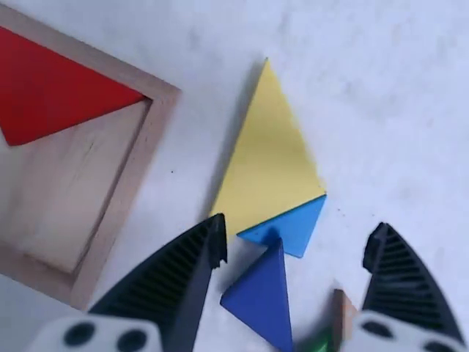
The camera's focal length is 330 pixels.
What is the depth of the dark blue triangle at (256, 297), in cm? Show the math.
Physical span ≈ 3.4 cm
Edges: (220, 301), (287, 294)
Span in the image = √((287 - 220)² + (301 - 294)²) = 67 px
Depth = focal length × physical span / span in the image = 330 × 3.4 / 67 = 16.7 cm
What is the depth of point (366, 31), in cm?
16.2
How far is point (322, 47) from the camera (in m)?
0.16
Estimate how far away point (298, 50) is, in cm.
16.3
